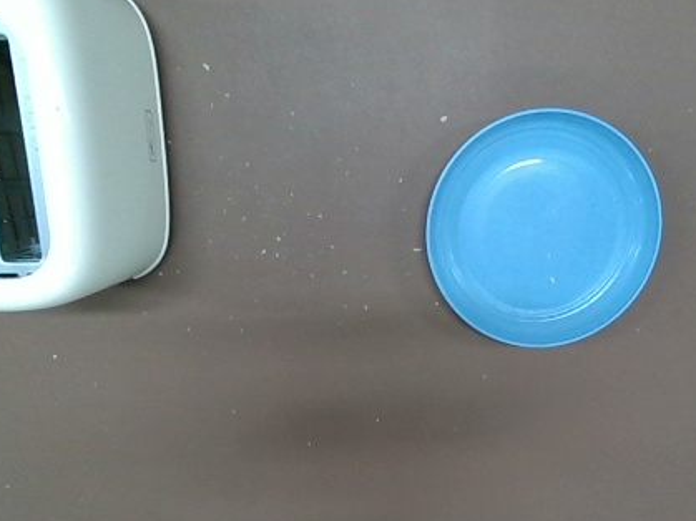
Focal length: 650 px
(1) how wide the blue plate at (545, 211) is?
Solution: about 196 mm
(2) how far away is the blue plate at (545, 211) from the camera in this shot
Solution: about 549 mm
